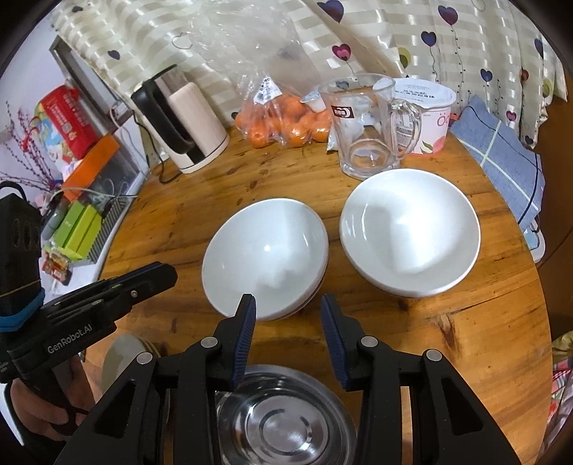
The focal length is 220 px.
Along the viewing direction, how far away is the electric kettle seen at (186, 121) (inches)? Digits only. 14.0
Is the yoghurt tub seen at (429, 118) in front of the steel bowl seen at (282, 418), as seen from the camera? No.
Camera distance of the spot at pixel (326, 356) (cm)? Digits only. 16.7
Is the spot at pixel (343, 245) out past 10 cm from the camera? Yes.
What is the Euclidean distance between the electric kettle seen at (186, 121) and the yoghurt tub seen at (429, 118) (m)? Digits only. 0.413
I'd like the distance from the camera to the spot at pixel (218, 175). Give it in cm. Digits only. 39.1
